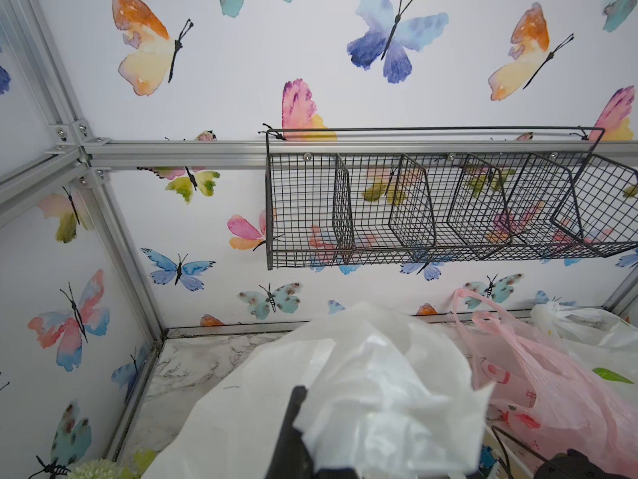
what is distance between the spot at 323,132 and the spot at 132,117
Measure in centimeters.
28.5 centimeters.
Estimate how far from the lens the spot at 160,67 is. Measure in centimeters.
35.8 centimeters.
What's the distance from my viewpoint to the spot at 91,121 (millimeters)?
380 millimeters.
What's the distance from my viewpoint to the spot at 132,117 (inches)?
15.1 inches.
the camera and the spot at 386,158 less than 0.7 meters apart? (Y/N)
Y.
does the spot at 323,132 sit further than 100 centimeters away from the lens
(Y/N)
N.
